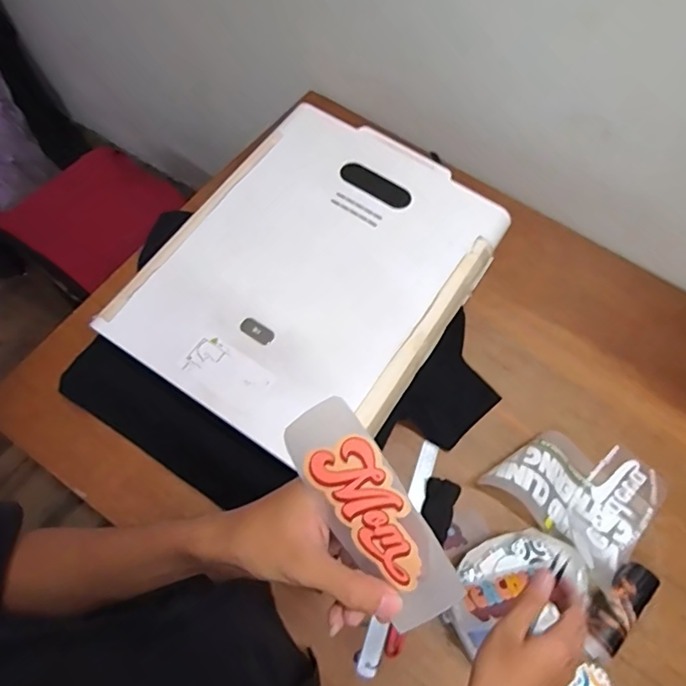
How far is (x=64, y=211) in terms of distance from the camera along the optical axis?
3.903ft

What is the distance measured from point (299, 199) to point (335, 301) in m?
0.185

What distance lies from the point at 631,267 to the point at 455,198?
1.610 feet

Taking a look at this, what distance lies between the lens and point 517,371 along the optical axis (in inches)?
34.13

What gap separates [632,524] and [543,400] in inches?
8.91

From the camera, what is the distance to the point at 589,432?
0.836 m

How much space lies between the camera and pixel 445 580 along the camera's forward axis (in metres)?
0.279

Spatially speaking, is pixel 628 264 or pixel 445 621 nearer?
pixel 445 621

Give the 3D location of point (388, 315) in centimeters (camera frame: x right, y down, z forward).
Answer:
(6.3, -3.8, 69.0)

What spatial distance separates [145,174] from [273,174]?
26.84 inches

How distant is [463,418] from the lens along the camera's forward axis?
32.28 inches

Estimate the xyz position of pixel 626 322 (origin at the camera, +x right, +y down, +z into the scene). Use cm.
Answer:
(52.7, -3.8, 92.8)

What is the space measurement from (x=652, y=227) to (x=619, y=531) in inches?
22.86

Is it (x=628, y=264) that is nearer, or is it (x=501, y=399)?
(x=501, y=399)

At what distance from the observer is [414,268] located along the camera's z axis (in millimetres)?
725

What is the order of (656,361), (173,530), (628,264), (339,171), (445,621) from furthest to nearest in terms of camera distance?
(628,264) → (656,361) → (339,171) → (445,621) → (173,530)

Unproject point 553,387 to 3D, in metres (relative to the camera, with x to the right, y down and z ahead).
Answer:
(0.365, 0.076, 0.865)

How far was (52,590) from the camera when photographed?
0.352 m

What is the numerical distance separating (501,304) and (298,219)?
0.402 m

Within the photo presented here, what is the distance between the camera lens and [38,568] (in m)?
0.359

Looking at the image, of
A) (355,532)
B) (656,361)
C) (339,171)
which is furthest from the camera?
(656,361)

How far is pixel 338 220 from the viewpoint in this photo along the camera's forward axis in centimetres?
75.5

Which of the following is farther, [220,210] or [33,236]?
[33,236]
